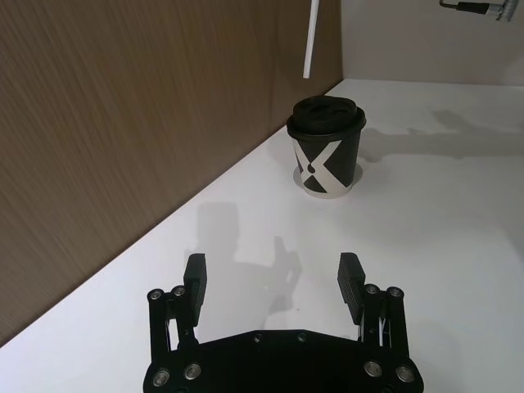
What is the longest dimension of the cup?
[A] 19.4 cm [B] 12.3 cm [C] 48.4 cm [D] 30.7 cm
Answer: B
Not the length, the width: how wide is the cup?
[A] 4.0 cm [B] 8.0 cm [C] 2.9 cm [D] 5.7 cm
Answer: B
